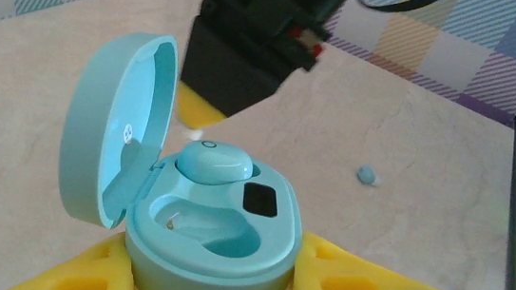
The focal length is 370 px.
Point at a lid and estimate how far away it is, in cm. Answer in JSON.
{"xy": [137, 118], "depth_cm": 10.6}
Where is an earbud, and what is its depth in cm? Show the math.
Location: (209, 163)
Edge pixels: (177, 163), (252, 163)
Size in pixels = 252 - 177 = 75 px
Real size ~ 2.0 cm
Distance = focal length * real size / size in pixels = 370 * 2.0 / 75 = 9.9 cm
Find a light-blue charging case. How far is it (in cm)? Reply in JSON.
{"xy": [219, 277], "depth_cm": 6.7}
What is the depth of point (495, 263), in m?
0.372
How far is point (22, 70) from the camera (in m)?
0.476
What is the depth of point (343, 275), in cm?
6.8
